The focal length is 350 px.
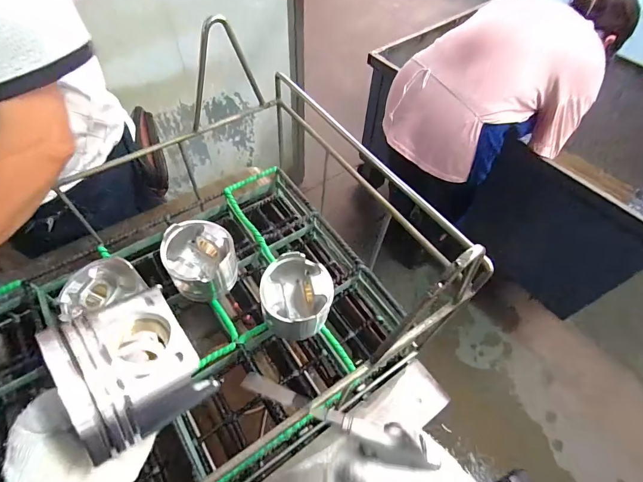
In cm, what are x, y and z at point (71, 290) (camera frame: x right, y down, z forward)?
(-36.7, 7.3, 51.2)

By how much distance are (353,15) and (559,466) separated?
2397 mm

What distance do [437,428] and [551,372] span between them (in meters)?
0.50

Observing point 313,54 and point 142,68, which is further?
point 313,54

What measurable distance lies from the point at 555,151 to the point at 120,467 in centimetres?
118.8

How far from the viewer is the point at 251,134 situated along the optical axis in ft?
4.63

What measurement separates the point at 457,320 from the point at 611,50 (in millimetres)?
990

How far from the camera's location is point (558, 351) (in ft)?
4.35

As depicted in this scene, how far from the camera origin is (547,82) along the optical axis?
875mm

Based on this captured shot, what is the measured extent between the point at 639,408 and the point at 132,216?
1726 millimetres

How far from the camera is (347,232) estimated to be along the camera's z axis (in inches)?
64.88

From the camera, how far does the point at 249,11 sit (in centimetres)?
110.8

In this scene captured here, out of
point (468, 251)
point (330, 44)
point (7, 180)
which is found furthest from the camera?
point (330, 44)

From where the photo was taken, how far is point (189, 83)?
3.653ft

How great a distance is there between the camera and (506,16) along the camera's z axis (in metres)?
0.82

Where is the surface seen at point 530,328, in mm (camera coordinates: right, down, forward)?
(810, 341, 1390)

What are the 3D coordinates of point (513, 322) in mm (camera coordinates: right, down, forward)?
(776, 331, 1447)

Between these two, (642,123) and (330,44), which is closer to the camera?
(642,123)

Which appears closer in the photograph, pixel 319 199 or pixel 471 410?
pixel 471 410

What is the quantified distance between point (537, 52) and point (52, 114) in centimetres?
94.4

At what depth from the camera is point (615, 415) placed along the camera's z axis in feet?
4.09

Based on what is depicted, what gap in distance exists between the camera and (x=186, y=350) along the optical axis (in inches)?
10.88

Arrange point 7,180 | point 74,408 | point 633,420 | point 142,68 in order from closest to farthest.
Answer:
point 74,408
point 7,180
point 142,68
point 633,420
